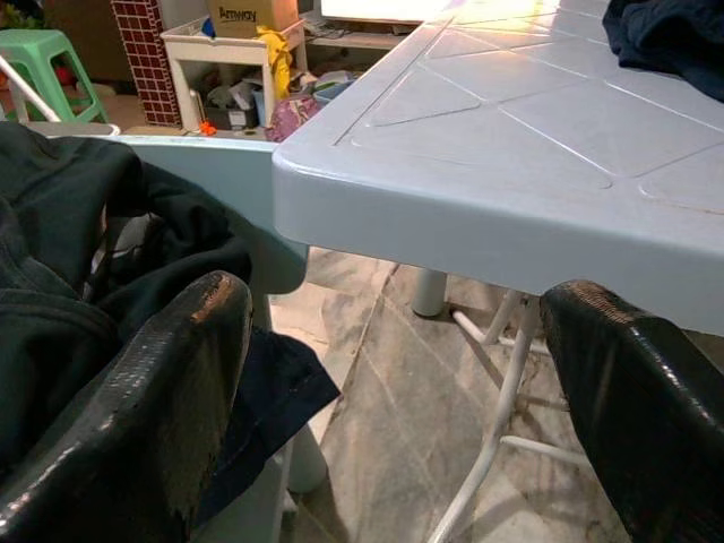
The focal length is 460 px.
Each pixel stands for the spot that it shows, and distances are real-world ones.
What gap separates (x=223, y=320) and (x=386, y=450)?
0.87 m

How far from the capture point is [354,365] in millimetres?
1021

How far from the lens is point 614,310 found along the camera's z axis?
0.08m

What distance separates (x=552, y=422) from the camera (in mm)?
924

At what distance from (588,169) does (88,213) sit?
309mm

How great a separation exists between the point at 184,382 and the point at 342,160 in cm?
16.6

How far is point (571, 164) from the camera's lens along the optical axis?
0.22m

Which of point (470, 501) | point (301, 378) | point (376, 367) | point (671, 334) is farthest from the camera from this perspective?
point (376, 367)

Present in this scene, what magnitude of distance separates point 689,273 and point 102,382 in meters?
0.20

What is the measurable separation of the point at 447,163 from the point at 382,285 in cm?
100.2

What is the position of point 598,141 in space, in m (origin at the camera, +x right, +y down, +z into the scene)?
(0.126, -0.067, 0.242)

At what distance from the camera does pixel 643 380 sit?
68 millimetres

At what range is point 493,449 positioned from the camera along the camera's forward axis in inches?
29.81

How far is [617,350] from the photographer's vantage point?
2.89 inches

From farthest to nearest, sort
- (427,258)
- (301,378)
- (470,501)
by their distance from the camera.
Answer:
(470,501)
(301,378)
(427,258)

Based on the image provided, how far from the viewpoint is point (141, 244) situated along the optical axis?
33.8cm

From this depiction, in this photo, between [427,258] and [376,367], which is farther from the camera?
[376,367]

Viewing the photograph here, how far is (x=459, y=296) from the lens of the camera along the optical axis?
117.7 cm

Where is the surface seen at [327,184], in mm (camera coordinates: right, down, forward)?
(-16, -38, 208)

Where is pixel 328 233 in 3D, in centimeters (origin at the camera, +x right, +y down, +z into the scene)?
(-1.6, -1.6, 21.7)

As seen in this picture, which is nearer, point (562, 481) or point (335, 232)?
point (335, 232)

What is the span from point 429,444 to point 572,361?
0.87 metres
